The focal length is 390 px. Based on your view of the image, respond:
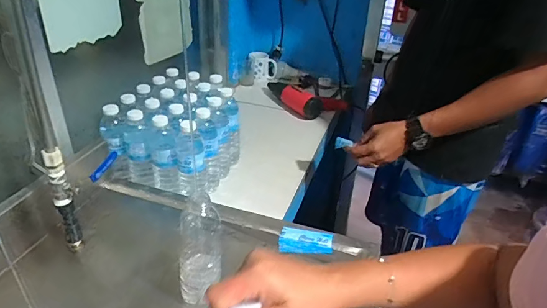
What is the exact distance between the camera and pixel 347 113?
1356 mm

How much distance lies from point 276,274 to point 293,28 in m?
1.250

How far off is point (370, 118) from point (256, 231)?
1.921 ft

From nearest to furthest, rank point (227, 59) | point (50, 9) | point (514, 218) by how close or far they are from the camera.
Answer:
point (50, 9) → point (227, 59) → point (514, 218)

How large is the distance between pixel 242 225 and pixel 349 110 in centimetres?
71.4

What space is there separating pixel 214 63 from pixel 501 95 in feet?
3.254

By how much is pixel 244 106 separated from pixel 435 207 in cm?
66.4

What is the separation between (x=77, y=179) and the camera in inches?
31.58

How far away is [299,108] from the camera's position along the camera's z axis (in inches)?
49.29

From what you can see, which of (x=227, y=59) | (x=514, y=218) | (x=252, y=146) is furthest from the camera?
(x=514, y=218)

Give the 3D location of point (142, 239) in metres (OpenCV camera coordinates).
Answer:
(-0.282, 0.183, 0.827)

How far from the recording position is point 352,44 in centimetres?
136.0

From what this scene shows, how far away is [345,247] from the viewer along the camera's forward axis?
73.0cm

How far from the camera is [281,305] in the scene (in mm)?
309

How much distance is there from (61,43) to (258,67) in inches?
32.96

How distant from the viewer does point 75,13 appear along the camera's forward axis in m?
0.745

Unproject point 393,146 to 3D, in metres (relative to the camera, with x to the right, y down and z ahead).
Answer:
(0.259, -0.017, 0.829)

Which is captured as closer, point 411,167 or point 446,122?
point 446,122

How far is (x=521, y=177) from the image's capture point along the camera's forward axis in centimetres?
233.4

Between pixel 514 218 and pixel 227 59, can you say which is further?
pixel 514 218

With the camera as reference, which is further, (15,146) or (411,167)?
(411,167)

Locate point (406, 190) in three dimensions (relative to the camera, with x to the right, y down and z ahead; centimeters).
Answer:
(34.7, 9.6, 100.3)

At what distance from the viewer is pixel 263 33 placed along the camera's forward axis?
1.464 metres
